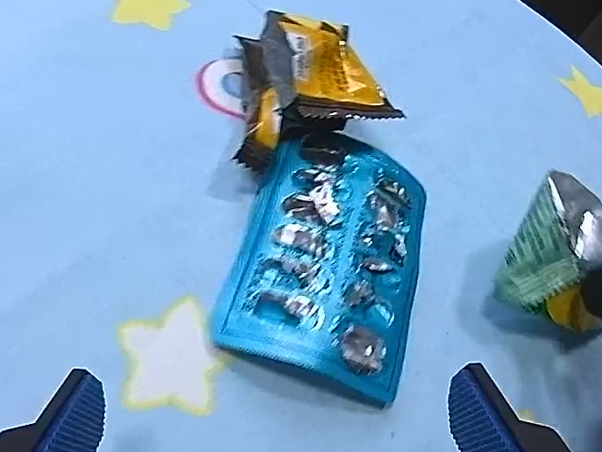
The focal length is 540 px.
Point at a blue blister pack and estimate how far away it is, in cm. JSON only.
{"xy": [322, 282], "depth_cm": 18.0}
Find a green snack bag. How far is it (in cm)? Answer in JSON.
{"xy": [565, 234], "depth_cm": 18.1}
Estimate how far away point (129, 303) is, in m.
0.169
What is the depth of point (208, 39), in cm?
23.6
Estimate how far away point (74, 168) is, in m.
0.185
